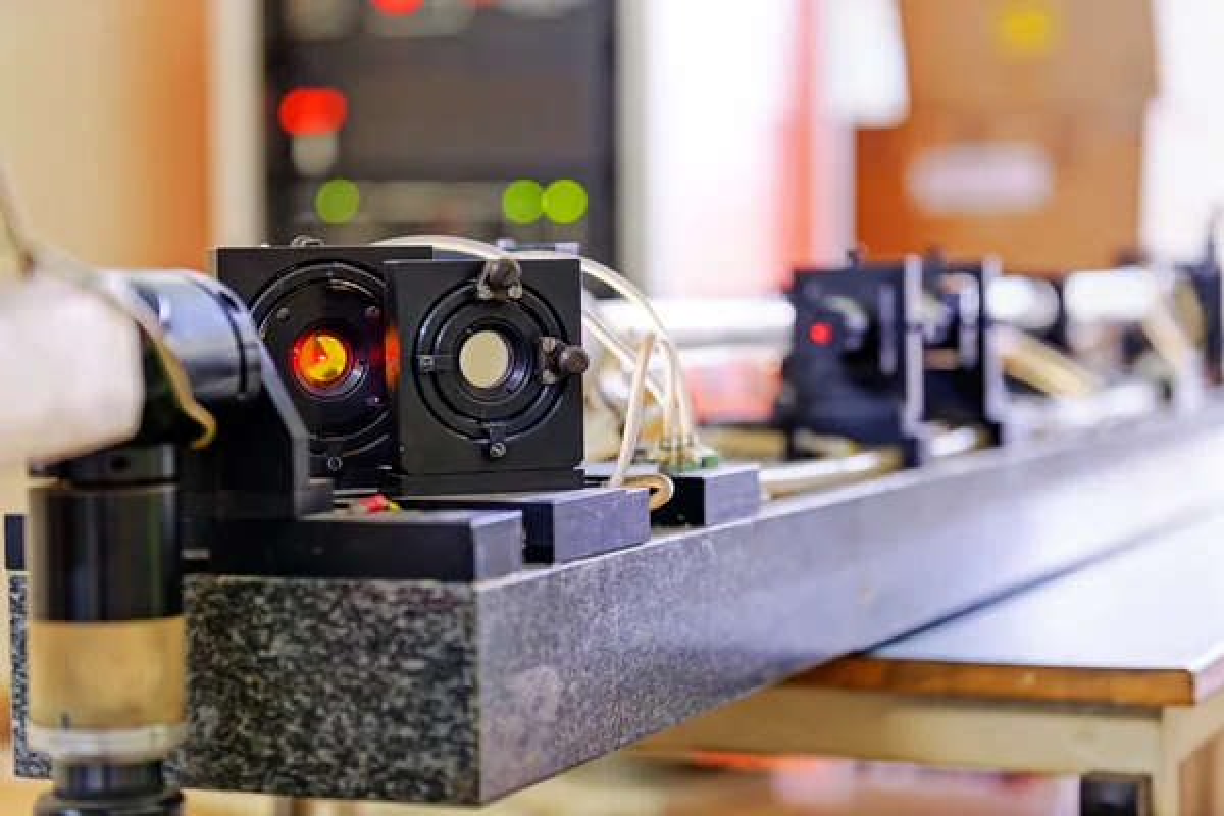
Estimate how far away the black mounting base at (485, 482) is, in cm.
121.6
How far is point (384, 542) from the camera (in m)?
1.123
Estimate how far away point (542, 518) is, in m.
1.191
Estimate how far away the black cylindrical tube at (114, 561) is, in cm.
105.7
